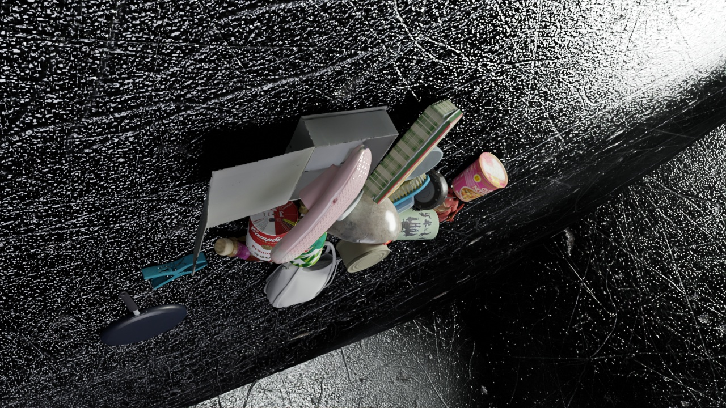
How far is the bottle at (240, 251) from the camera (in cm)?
105.4
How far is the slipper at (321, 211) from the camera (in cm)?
76.9
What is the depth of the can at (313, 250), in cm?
111.3
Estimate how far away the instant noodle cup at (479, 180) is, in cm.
127.9
